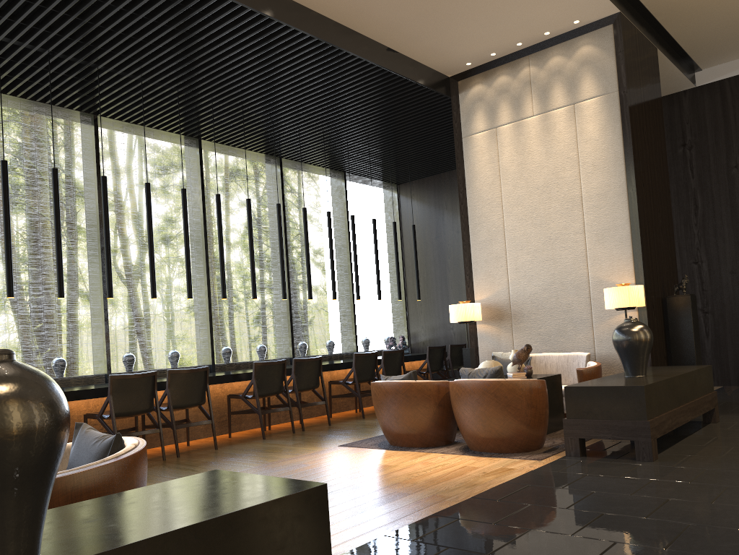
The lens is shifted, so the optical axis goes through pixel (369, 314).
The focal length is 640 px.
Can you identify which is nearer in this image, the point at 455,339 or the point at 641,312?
the point at 641,312

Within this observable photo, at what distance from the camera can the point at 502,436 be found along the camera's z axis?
495cm

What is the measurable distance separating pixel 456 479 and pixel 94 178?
234 inches

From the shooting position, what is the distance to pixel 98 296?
25.3 feet

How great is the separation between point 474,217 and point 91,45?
14.8ft

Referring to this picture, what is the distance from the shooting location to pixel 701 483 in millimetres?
3688

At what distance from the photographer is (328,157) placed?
10259mm

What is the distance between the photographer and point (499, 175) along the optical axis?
24.9 ft

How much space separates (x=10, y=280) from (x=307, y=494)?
5.00 meters

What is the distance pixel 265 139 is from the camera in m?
9.22

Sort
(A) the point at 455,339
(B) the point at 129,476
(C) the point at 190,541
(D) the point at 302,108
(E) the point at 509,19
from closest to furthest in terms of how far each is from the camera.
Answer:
1. (C) the point at 190,541
2. (B) the point at 129,476
3. (E) the point at 509,19
4. (D) the point at 302,108
5. (A) the point at 455,339

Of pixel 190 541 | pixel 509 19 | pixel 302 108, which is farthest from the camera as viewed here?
pixel 302 108

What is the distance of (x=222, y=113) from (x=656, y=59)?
527cm

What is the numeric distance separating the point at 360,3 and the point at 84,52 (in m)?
2.74

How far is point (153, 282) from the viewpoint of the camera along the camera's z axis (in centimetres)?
689

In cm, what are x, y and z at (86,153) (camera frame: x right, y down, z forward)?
(-342, -196, 773)

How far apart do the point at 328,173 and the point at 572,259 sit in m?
5.39

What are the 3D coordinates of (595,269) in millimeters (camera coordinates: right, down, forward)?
(2423, -496, 6865)

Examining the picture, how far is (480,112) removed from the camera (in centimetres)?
774

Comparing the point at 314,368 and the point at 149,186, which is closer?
the point at 149,186

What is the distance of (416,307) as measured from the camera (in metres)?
12.1

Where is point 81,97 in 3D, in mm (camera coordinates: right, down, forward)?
(-3324, -2510, 7383)

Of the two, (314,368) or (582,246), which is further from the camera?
(314,368)
